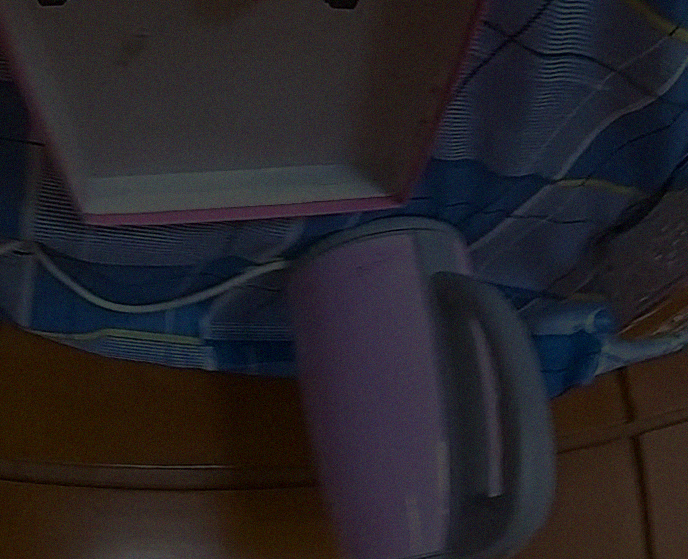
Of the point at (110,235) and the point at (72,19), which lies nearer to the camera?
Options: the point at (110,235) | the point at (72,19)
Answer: the point at (72,19)
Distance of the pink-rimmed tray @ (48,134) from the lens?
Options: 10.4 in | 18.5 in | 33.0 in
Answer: 10.4 in
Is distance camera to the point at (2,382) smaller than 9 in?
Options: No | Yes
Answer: No
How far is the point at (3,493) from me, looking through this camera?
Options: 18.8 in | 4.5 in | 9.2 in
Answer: 18.8 in
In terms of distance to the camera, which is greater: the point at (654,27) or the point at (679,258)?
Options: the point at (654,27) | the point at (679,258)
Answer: the point at (679,258)
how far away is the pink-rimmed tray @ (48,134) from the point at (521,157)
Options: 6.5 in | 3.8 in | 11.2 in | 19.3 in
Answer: 11.2 in
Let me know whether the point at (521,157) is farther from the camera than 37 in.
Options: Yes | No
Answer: No
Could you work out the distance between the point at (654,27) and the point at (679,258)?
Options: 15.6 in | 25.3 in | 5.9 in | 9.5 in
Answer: 9.5 in
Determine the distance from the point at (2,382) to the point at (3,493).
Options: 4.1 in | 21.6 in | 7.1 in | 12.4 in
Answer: 4.1 in
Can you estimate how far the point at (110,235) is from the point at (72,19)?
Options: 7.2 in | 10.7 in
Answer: 7.2 in
